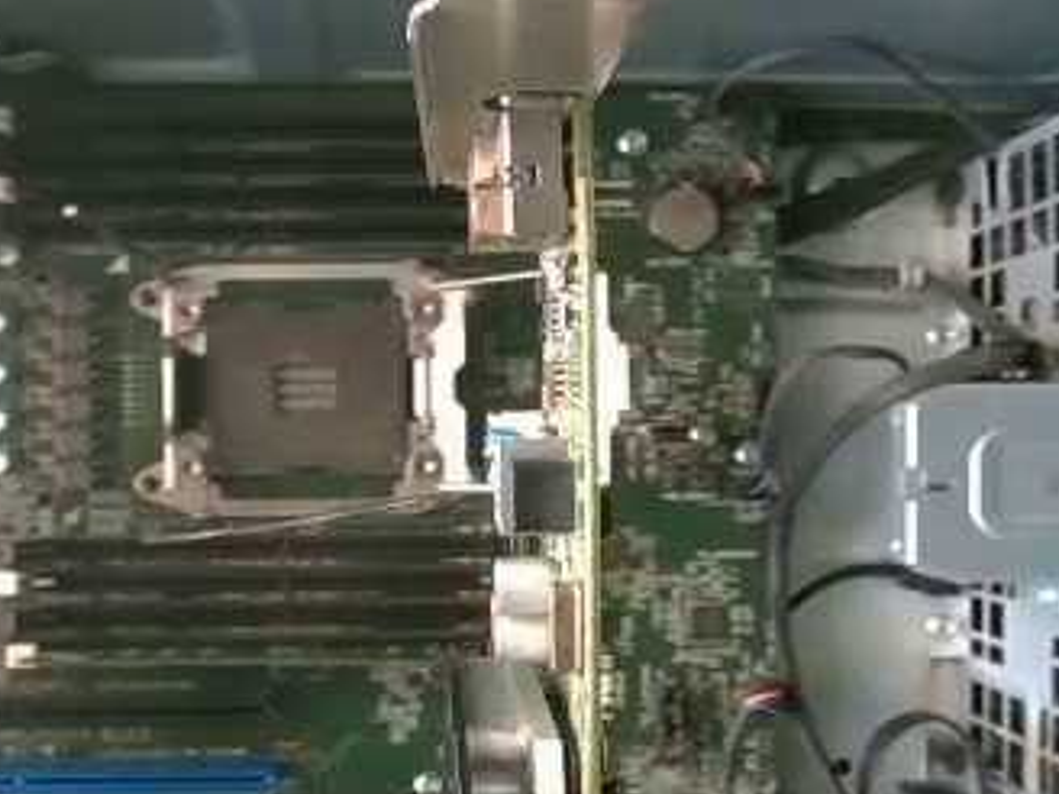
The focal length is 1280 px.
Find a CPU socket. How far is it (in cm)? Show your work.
Location: (311, 372)
Endpoints: (164, 390), (455, 385)
Span in pixels = sqrt((455 - 164)**2 + (390 - 385)**2) = 291 px
True span ~ 8.6 cm
Distance = focal length * true span / span in pixels = 1280 * 8.6 / 291 = 37.8 cm
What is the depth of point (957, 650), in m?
0.40
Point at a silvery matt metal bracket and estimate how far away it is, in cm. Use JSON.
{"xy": [1034, 479], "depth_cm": 31.0}
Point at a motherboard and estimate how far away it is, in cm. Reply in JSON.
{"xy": [175, 382], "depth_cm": 37.7}
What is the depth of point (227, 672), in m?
0.38
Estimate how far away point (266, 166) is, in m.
0.38
